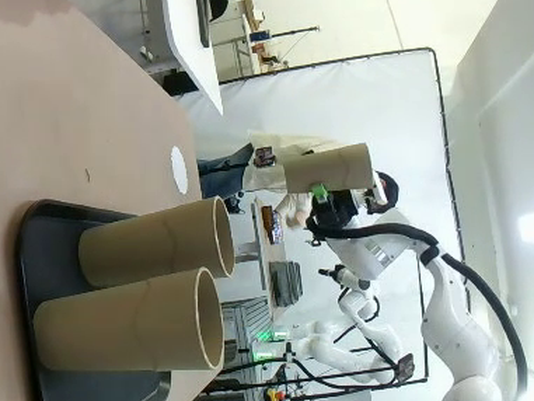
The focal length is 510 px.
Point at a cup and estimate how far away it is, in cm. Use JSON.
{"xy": [159, 323], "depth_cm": 38.4}
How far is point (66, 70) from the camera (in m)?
0.572
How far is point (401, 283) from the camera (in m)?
3.435
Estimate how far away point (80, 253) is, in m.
0.539
